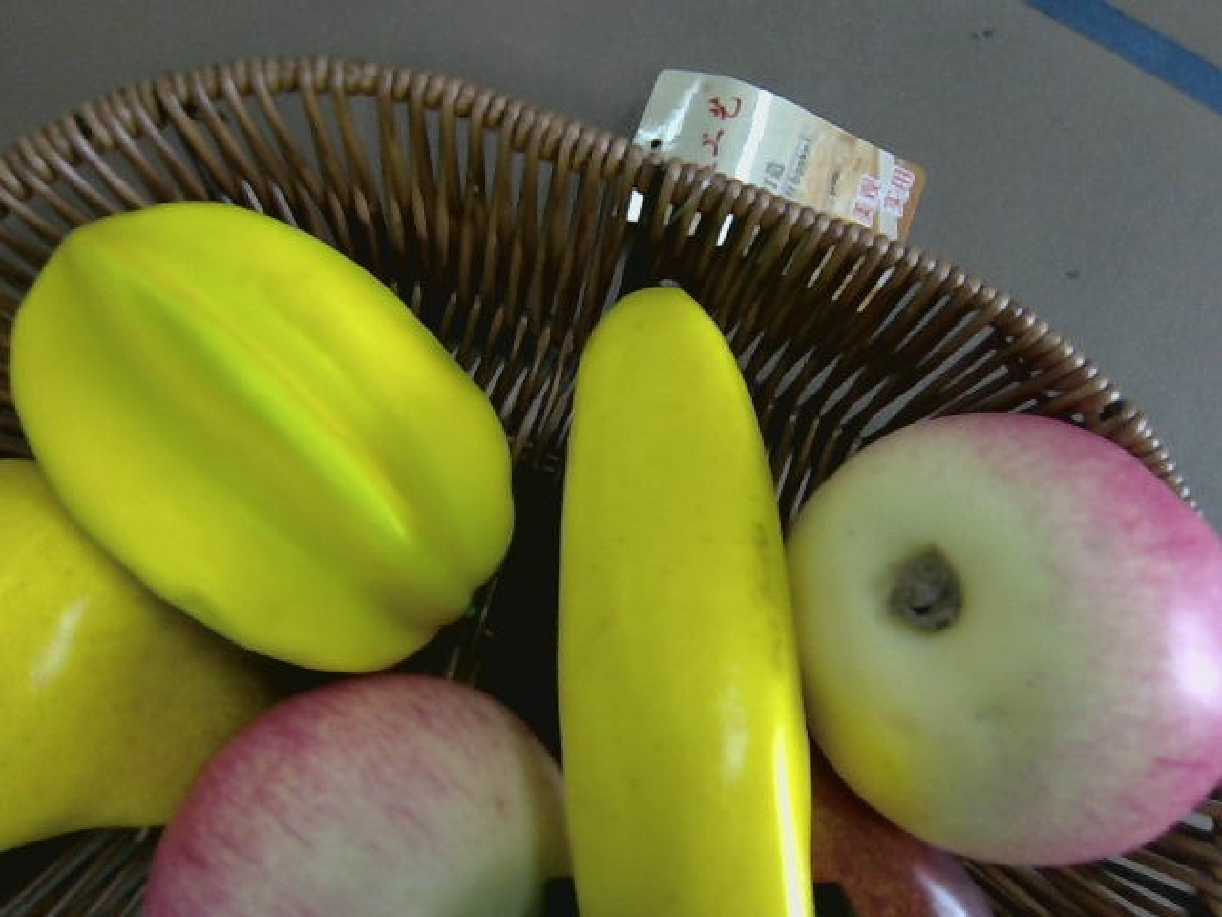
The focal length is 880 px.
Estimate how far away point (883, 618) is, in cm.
14.4
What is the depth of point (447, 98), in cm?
17.4
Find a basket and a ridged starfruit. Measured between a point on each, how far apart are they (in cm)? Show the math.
Basket: at (478, 199), depth ≈ 19.0 cm
Ridged starfruit: at (243, 415), depth ≈ 14.2 cm
Difference across the image ≈ 5.7 cm
Depth difference = 19.0 − 14.2 = 4.8 cm
Total distance = √(difference across the image² + depth difference²) = √(5.7² + 4.8²) = 7.5 cm
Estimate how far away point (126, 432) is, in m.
0.15
